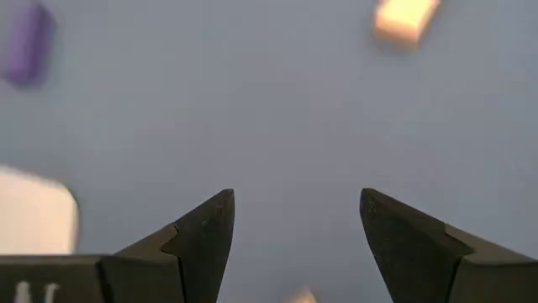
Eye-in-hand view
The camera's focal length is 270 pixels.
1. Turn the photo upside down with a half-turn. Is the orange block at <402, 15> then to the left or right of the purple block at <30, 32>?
left
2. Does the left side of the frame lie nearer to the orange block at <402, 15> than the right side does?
no
